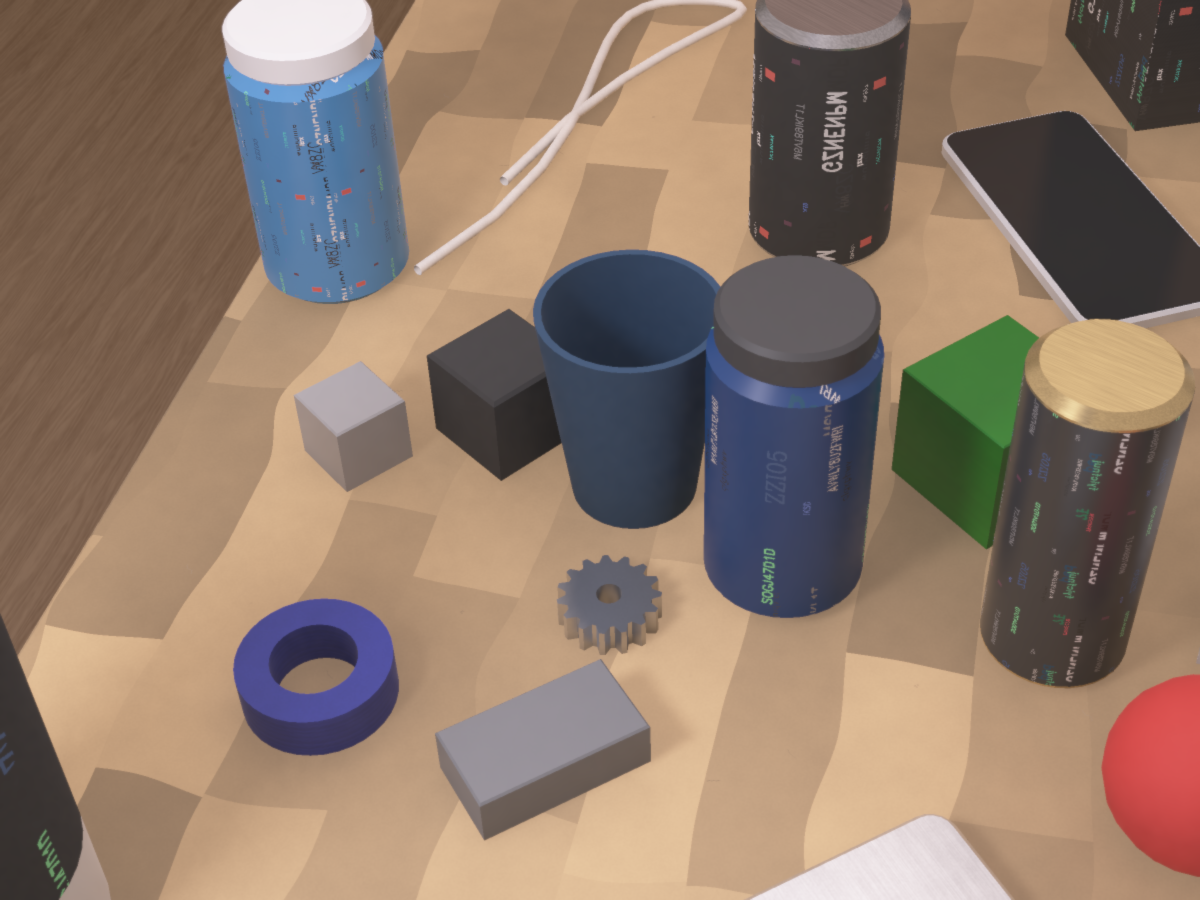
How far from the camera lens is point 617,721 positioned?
61.3cm

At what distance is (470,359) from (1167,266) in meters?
0.322

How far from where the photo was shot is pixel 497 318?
73.7cm

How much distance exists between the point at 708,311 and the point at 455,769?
19.8 cm

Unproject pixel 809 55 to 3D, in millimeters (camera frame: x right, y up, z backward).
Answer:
(87, 164, -743)

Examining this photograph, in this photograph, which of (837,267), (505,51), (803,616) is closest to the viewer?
(837,267)

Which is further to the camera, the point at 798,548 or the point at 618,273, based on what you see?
the point at 618,273

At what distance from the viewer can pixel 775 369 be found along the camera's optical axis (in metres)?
0.584

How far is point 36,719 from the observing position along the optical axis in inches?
20.59

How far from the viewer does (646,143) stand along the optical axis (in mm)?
901

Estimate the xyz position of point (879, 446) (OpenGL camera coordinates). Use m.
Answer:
(0.115, 0.001, -0.737)

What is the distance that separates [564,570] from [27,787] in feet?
0.782

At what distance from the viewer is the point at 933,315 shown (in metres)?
0.797

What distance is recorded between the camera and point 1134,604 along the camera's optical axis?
0.621 metres

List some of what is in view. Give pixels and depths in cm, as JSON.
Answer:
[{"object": "cup", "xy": [621, 410], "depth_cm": 65.3}, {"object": "cube", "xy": [354, 425], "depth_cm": 70.9}]

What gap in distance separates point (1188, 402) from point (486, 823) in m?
0.265

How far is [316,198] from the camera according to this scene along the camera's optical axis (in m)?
0.768

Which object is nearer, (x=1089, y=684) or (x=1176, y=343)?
(x=1089, y=684)
